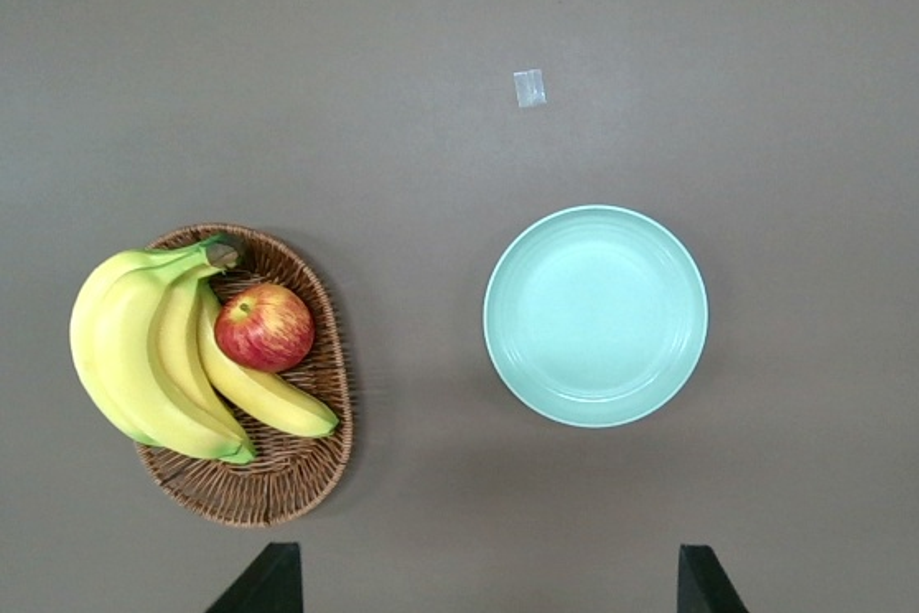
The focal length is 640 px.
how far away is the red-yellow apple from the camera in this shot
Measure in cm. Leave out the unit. 52.5
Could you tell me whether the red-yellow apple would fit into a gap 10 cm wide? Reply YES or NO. YES
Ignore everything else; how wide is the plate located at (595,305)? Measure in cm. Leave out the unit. 19.8
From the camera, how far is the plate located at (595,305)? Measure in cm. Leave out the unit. 58.0
